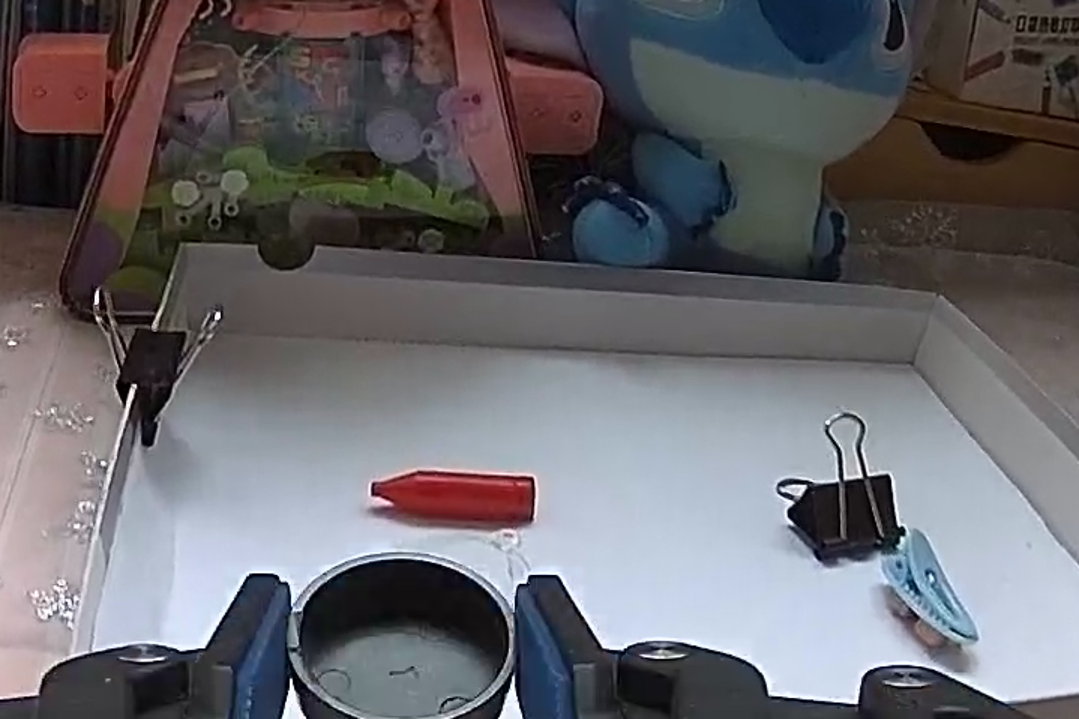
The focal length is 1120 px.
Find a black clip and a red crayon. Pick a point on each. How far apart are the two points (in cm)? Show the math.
Black clip: pixel (847, 506), depth ≈ 31.8 cm
Red crayon: pixel (456, 496), depth ≈ 31.0 cm
Difference across the image ≈ 11.9 cm
Depth difference = 31.8 − 31.0 = 0.8 cm
Straight-line distance = √(difference across the image² + depth difference²) = √(11.9² + 0.8²) = 11.9 cm
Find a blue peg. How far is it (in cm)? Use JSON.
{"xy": [929, 589], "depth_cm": 28.6}
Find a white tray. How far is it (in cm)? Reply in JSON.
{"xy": [1040, 454], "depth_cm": 34.7}
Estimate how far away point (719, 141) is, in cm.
42.5
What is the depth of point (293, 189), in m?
0.410
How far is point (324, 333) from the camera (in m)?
0.404
